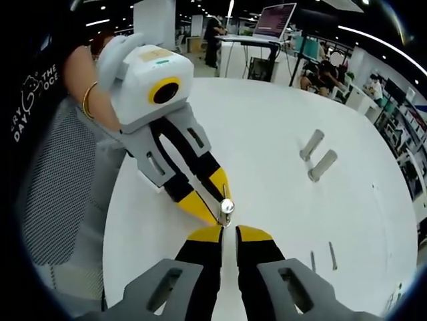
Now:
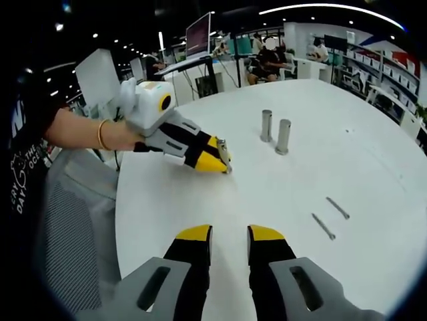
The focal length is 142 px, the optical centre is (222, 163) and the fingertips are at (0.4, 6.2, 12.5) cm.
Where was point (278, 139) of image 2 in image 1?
[317, 165]
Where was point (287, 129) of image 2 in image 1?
[330, 162]
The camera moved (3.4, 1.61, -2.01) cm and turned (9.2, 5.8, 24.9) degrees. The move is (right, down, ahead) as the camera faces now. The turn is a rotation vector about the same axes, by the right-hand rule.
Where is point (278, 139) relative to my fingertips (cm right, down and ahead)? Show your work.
Match in image 1: (317, 165)
Lens distortion: too large to triangulate
Depth ≈ 23.8 cm
Right of the camera ≈ 10.1 cm
Down from the camera ≈ -4.4 cm
From the fingertips = (right, down, depth) − fingertips = (10.1, -4.4, 23.8) − (0.4, 6.2, 12.5) = (9.7, -10.6, 11.3) cm
Between the fingers? no
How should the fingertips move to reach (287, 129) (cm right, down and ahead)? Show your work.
Match in image 1: (330, 162)
Lens distortion: too large to triangulate
Depth ≈ 21.4 cm
Right of the camera ≈ 10.8 cm
Down from the camera ≈ -5.7 cm
From the fingertips = (right, down, depth) − fingertips = (10.8, -5.7, 21.4) − (0.4, 6.2, 12.5) = (10.4, -11.9, 8.9) cm
Between the fingers? no
